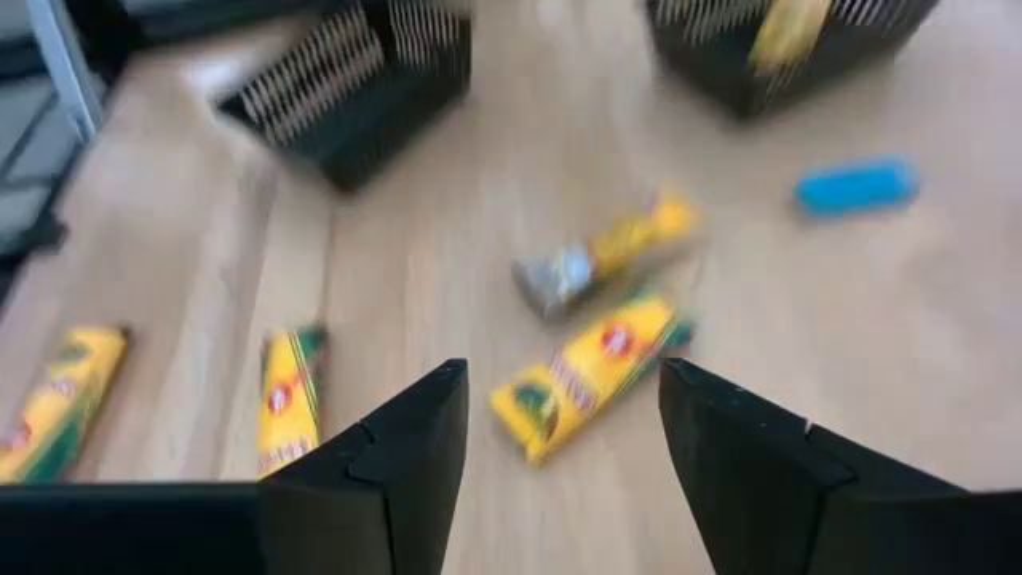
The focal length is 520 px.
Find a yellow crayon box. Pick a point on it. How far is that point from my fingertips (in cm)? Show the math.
Where the fingertips would meet: at (565, 380), depth ≈ 10.9 cm
Yellow crayon box: at (40, 446), depth ≈ 25.7 cm
Forward = object depth − fingertip depth = 25.7 − 10.9 = 14.8 cm
Right of the fingertips ≈ -24.7 cm
Down from the fingertips ≈ 5.9 cm
Straight-line distance = √(forward² + right² + down²) = √(14.8² + (-24.7)² + 5.9²) = 29.4 cm
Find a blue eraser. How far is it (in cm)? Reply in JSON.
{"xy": [874, 184], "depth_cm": 26.5}
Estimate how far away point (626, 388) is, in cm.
24.0
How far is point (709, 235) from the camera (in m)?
0.279
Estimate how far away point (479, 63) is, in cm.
40.2
